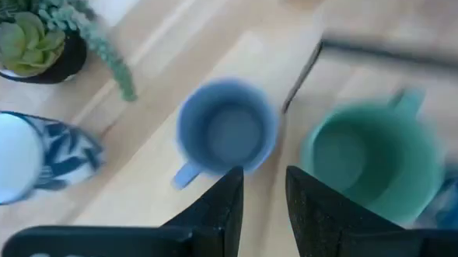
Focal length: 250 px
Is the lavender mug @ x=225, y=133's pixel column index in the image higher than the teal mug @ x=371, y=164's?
no

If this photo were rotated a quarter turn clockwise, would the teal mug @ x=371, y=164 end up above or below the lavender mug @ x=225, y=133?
below

